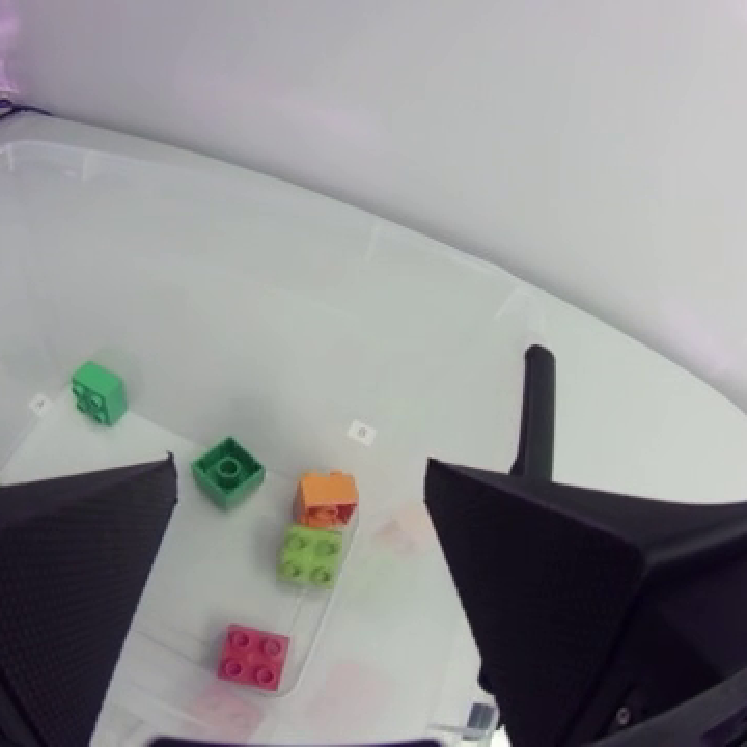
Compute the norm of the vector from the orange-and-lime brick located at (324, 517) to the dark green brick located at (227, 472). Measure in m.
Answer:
About 0.065 m apart.
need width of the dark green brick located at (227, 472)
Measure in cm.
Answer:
About 3.7 cm, judging by the image.
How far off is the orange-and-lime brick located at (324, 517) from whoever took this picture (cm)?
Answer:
It's about 25.8 cm away.
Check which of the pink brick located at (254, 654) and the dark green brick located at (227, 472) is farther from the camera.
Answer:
The dark green brick lies farther out.
